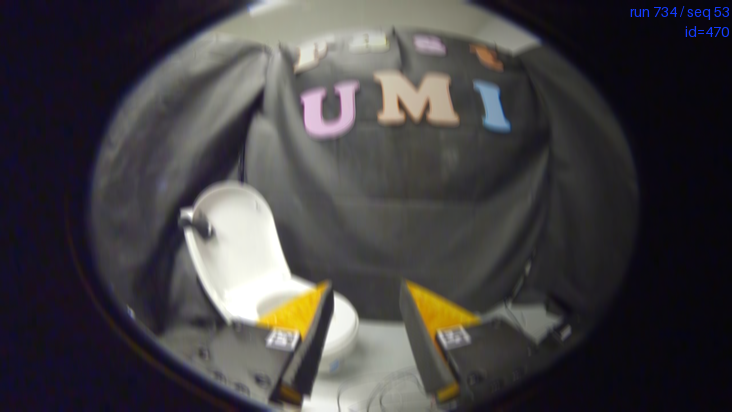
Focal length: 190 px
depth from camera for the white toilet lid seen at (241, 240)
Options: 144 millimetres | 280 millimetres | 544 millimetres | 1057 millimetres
544 millimetres
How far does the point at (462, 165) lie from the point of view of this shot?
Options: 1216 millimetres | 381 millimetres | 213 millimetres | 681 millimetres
681 millimetres
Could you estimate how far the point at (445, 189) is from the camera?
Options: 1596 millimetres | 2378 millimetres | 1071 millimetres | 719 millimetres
719 millimetres
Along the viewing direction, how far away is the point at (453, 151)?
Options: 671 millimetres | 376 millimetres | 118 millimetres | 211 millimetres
671 millimetres
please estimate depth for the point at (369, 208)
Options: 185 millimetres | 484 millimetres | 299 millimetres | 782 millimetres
782 millimetres
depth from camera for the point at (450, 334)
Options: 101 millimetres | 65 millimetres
65 millimetres
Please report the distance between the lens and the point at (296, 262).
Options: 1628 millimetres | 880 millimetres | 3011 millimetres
880 millimetres
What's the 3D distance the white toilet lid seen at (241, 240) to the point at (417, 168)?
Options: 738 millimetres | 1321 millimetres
738 millimetres
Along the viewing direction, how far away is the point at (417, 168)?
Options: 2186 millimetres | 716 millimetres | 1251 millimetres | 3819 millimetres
716 millimetres
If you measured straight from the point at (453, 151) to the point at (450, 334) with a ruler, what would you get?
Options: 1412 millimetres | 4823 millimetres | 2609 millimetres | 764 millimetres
764 millimetres
